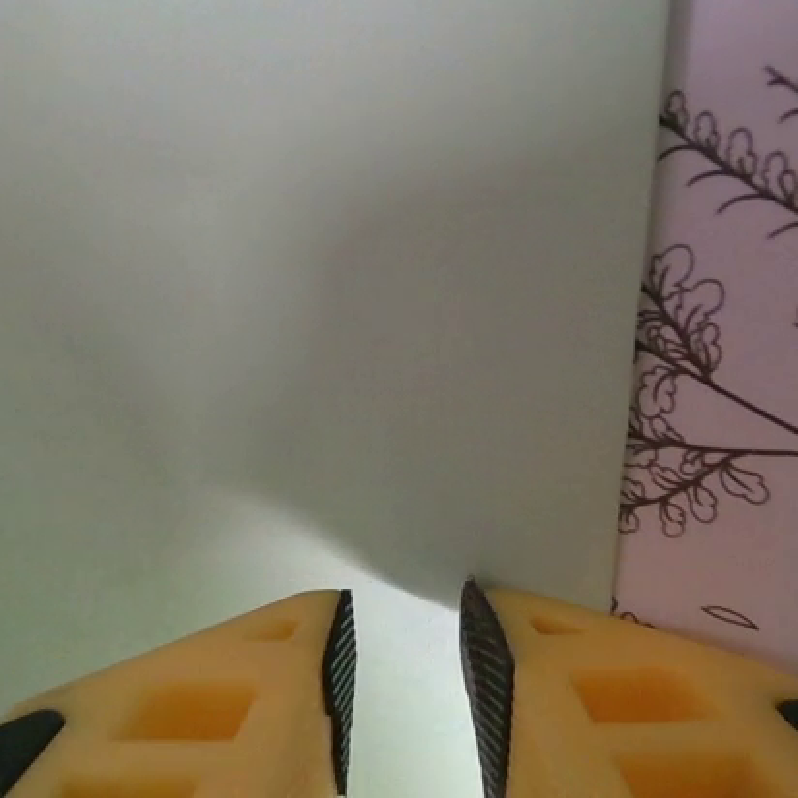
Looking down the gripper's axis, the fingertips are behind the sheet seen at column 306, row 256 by 14 millimeters.
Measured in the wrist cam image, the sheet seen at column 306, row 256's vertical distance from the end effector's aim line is 43 millimeters up.
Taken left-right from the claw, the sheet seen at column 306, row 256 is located 13 millimeters left.
